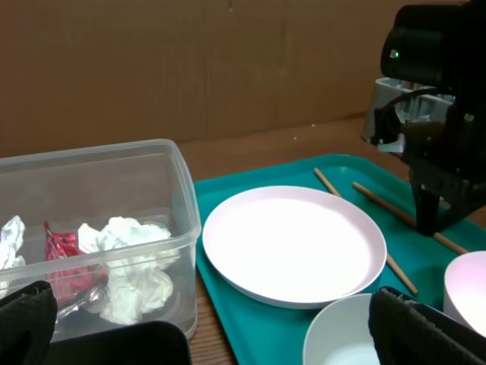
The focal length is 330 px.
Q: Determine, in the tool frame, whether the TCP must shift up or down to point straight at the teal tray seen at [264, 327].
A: down
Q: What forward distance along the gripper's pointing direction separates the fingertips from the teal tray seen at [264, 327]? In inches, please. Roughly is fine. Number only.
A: 5
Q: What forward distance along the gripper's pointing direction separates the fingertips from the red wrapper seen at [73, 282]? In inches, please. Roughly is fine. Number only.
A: 4
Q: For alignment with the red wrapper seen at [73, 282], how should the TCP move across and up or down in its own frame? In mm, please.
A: 95 to the left, 86 down
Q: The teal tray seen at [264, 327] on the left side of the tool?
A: no
